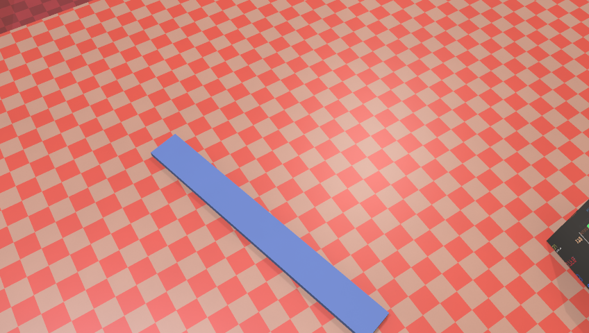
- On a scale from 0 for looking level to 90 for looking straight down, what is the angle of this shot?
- 57°
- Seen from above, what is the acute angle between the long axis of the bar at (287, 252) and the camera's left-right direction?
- 42°
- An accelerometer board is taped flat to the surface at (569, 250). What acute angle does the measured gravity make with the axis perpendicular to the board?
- 90°
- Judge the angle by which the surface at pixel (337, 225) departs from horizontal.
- 0°
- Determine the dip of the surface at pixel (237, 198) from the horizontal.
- 0°
